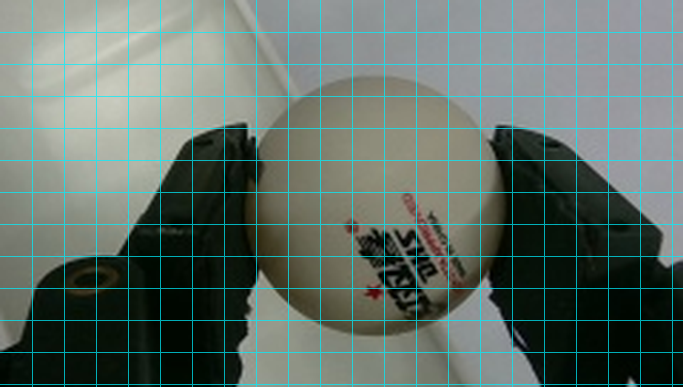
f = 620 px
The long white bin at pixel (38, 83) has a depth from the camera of 10.0 inches.
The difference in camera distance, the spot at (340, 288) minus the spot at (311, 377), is -5.7 inches.
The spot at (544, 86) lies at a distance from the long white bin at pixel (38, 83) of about 8.3 inches.
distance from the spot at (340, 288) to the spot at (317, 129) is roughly 0.9 inches
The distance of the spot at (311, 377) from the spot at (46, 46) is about 6.8 inches.
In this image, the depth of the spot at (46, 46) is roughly 9.9 inches.
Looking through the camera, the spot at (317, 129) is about 3.6 inches away.
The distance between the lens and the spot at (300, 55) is 10.1 inches.
